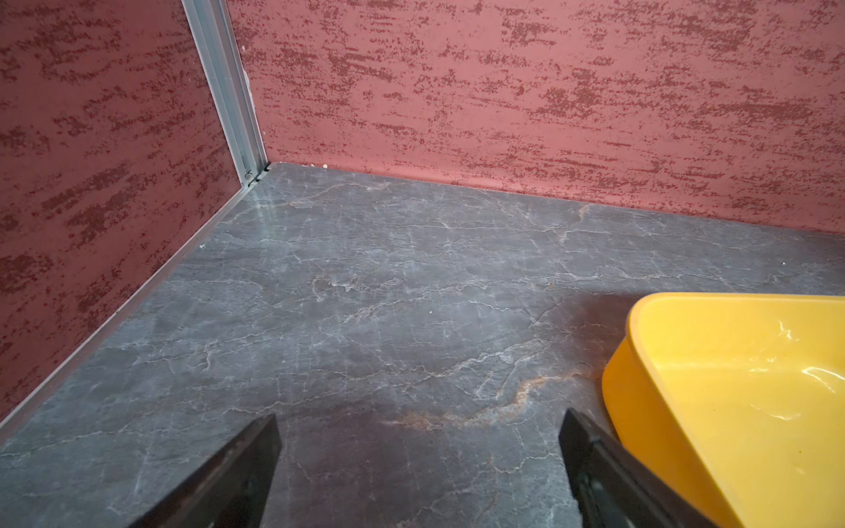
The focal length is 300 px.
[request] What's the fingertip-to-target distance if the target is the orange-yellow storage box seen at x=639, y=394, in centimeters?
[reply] 14.5
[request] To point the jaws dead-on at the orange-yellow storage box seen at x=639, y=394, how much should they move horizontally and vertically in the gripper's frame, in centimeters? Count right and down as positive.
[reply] [12.4, 5.0]
